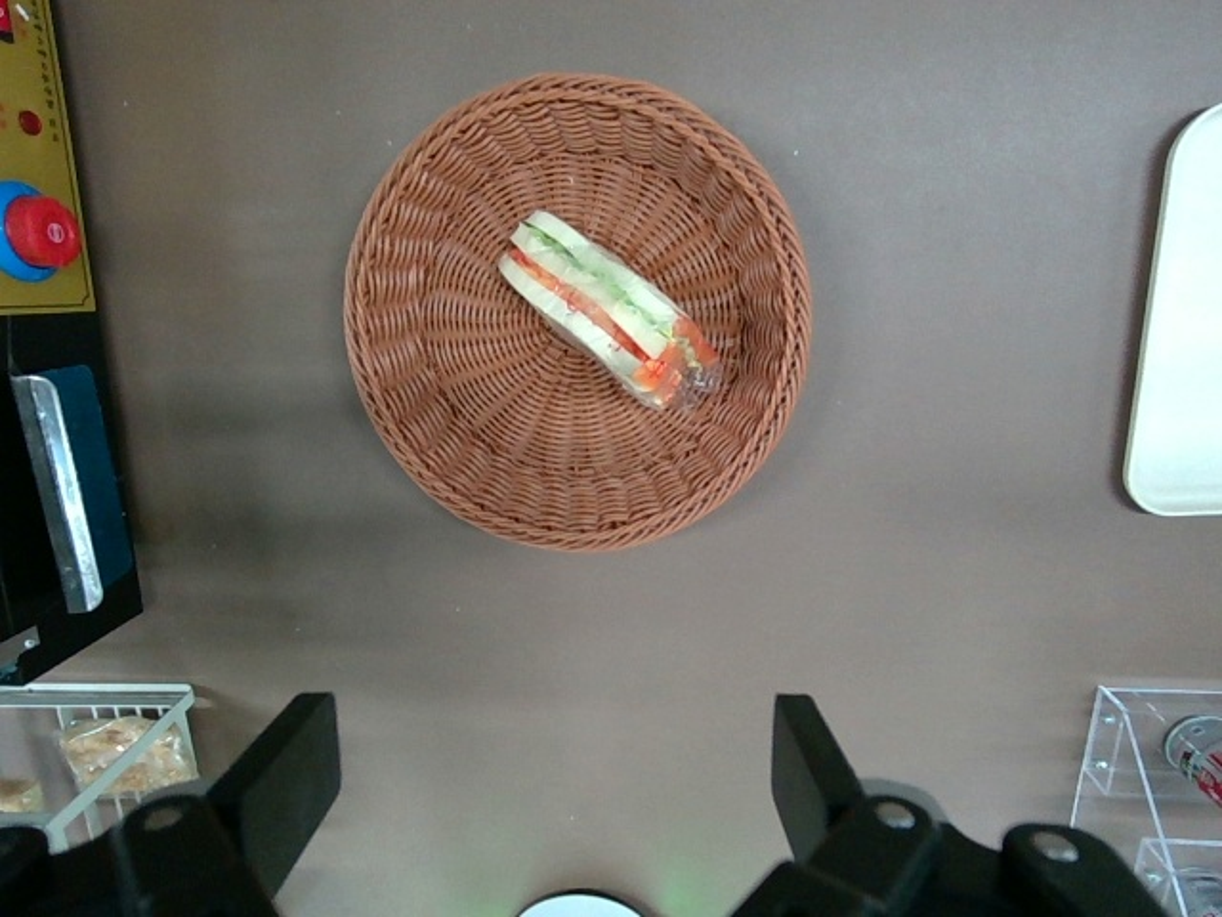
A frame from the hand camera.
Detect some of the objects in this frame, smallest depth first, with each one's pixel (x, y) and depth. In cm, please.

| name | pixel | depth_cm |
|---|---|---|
| wrapped sandwich | [596, 302] | 41.4 |
| white tray | [1175, 436] | 50.3 |
| brown wicker basket | [514, 430] | 52.7 |
| wrapped bread | [88, 747] | 60.0 |
| white wire basket | [31, 717] | 62.6 |

